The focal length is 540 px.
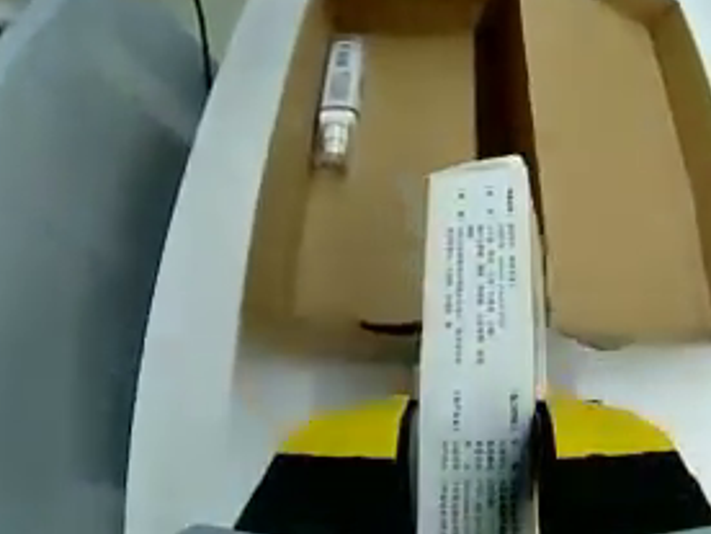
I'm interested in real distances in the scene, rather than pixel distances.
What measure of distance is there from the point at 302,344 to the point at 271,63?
26.3 cm

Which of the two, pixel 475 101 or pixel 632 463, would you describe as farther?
pixel 475 101

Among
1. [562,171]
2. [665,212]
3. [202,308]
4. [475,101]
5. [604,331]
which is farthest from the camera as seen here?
[475,101]

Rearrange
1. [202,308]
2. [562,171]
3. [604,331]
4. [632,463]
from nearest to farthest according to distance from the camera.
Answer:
[632,463] < [604,331] < [562,171] < [202,308]

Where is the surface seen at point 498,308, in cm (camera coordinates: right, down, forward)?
(3.4, 1.1, 12.9)

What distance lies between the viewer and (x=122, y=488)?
35.4 centimetres

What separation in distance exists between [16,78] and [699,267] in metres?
0.493

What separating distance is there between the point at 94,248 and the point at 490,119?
0.327 metres

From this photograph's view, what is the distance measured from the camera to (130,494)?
1.082ft

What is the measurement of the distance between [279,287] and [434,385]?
211 millimetres

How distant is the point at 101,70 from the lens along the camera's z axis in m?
0.382

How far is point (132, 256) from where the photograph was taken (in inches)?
16.84

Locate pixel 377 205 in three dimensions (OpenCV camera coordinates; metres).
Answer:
(0.015, -0.044, 0.383)

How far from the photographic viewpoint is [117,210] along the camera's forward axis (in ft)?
1.357

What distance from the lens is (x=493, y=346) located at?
0.411ft

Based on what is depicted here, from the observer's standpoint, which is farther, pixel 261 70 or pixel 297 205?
pixel 261 70

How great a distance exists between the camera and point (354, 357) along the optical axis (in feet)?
1.129

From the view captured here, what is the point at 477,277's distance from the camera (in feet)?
0.442

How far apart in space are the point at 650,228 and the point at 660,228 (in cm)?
1.2

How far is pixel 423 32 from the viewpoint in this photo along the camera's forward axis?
437 millimetres

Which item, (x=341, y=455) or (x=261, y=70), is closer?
(x=341, y=455)

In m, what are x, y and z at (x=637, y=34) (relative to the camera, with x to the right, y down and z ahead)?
(0.236, -0.194, 0.383)

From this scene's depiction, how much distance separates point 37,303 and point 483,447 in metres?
0.343
